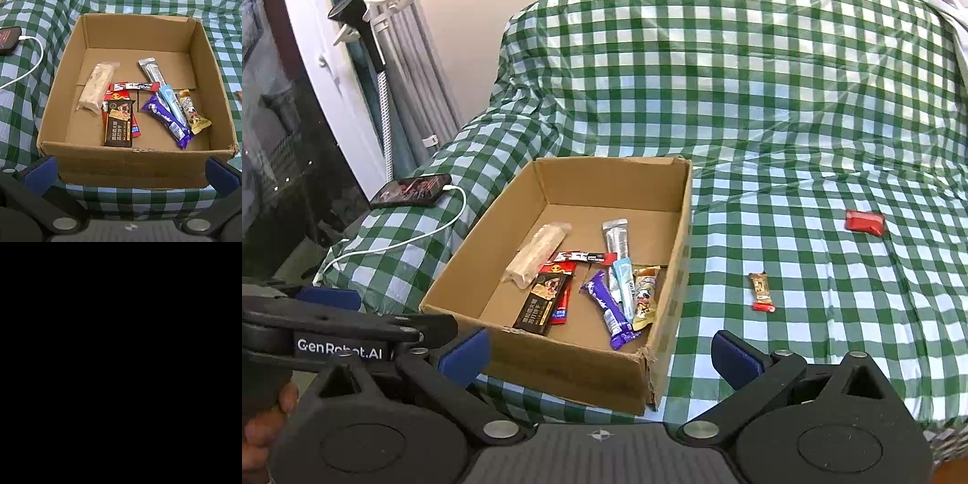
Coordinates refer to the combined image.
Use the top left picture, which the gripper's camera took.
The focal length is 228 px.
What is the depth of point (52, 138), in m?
0.339
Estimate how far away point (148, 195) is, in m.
0.379
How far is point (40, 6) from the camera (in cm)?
50.8
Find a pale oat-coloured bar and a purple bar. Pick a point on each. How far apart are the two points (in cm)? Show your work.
Pale oat-coloured bar: at (97, 87), depth ≈ 44.4 cm
Purple bar: at (167, 120), depth ≈ 40.2 cm
Difference across the image ≈ 14.6 cm
Depth difference = 44.4 − 40.2 = 4.2 cm
Total distance = √(difference across the image² + depth difference²) = √(14.6² + 4.2²) = 15.2 cm
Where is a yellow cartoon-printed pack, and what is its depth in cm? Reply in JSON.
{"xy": [191, 111], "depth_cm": 41.1}
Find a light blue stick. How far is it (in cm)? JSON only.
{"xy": [172, 104], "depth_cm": 43.9}
